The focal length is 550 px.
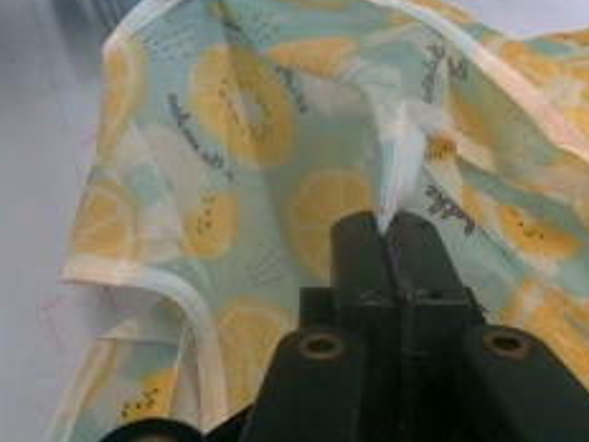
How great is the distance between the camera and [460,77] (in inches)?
6.39

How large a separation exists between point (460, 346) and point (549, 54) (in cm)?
21.3

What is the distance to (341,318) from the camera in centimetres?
8.0

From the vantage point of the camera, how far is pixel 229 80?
0.18 meters

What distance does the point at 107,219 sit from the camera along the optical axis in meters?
0.18

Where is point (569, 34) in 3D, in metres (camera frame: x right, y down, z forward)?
(0.127, -0.086, 0.247)

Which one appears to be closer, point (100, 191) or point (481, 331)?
point (481, 331)

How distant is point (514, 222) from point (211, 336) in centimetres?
10.6

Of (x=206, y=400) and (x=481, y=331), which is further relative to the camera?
(x=206, y=400)

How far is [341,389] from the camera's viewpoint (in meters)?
0.06

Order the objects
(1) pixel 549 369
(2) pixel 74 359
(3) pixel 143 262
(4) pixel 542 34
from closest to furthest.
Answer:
(1) pixel 549 369 < (3) pixel 143 262 < (2) pixel 74 359 < (4) pixel 542 34

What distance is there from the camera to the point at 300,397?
63 mm

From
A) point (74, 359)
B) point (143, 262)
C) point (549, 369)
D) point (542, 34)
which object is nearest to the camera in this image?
point (549, 369)

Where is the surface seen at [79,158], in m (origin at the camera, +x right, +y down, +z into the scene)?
(-0.094, -0.027, 0.248)

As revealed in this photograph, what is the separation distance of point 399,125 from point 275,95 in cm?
4.9

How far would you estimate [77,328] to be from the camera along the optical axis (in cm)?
20.5

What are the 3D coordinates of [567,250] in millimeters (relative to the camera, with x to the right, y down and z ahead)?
(91, 10, 177)

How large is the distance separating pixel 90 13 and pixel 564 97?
0.24m

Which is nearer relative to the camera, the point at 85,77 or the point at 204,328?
the point at 204,328

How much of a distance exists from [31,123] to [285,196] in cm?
14.9

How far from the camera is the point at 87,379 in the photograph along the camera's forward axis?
191 mm

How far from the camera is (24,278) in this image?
0.720 feet

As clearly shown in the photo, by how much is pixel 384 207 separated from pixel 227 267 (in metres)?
0.08
